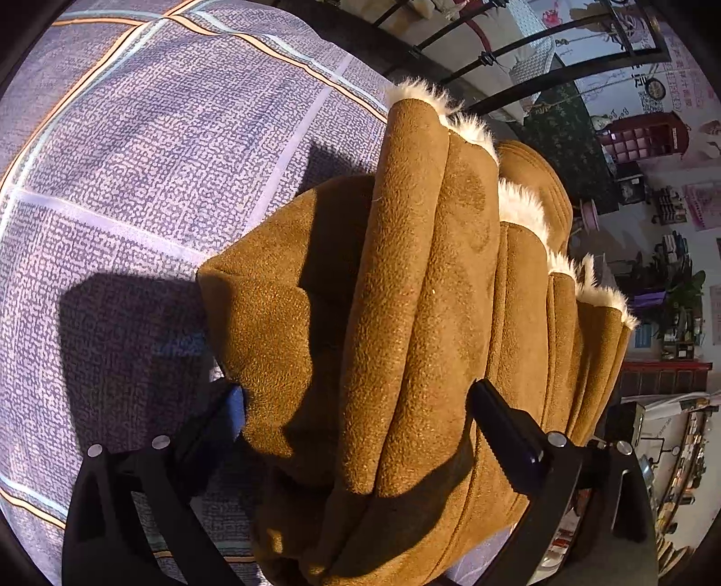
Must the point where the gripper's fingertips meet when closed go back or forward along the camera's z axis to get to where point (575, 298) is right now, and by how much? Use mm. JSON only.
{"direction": "forward", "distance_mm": 37}

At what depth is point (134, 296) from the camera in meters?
0.087

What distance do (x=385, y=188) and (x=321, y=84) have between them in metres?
0.131

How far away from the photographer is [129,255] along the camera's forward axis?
85 mm

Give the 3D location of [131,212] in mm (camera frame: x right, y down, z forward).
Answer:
(-99, -40, 84)

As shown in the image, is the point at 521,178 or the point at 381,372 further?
the point at 521,178

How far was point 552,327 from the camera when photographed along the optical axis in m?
0.150

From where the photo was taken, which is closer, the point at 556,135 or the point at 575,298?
the point at 575,298

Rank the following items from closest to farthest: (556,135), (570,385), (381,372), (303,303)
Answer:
(381,372) → (303,303) → (570,385) → (556,135)

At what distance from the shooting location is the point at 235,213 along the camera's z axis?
4.52 inches

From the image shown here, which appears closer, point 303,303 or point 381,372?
point 381,372

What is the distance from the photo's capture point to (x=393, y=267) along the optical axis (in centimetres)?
7.9

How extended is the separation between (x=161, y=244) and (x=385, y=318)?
0.322 feet

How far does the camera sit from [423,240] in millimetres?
82

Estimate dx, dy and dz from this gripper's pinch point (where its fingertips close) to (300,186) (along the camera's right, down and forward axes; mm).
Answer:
(-31, -97, 4)

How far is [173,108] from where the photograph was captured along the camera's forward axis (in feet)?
0.295

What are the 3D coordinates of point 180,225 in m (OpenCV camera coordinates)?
(-0.079, -0.034, 0.099)

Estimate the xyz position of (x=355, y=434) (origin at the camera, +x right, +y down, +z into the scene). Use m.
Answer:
(-0.001, 0.038, 0.075)

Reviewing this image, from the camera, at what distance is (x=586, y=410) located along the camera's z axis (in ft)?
0.495

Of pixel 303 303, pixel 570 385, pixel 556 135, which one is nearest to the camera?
pixel 303 303

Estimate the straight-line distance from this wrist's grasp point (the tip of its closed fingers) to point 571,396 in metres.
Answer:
0.167

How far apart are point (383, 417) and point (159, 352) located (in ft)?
0.304

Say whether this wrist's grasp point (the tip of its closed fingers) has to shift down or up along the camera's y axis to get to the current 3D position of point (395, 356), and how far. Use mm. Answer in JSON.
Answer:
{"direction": "up", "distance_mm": 20}

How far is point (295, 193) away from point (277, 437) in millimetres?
115

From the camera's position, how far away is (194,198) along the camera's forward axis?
102 millimetres

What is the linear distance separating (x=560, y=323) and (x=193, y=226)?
22.1cm
